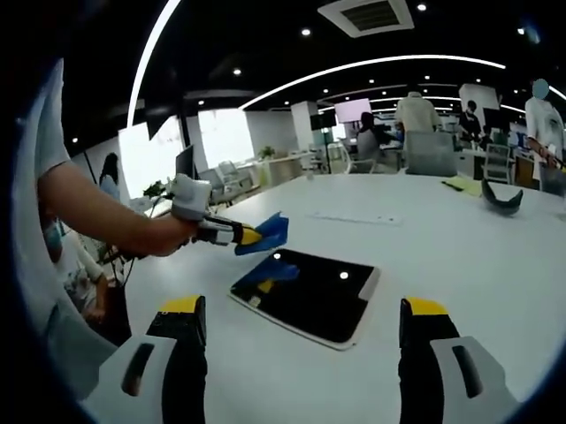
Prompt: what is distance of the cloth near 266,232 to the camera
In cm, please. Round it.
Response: 37 cm

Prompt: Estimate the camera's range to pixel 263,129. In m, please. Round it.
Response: 5.49 m

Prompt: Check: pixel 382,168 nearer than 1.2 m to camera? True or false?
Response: False

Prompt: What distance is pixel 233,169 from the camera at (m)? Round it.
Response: 3.95 m

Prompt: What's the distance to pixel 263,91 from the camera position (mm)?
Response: 4159 mm

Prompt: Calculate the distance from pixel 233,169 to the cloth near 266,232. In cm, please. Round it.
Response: 396 cm

